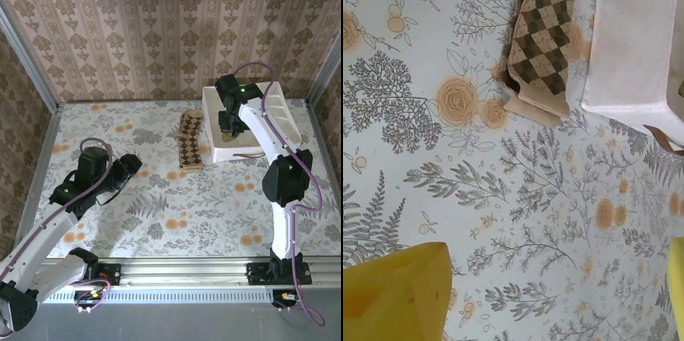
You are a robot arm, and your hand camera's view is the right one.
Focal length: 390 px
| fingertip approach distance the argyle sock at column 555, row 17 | 34 centimeters |
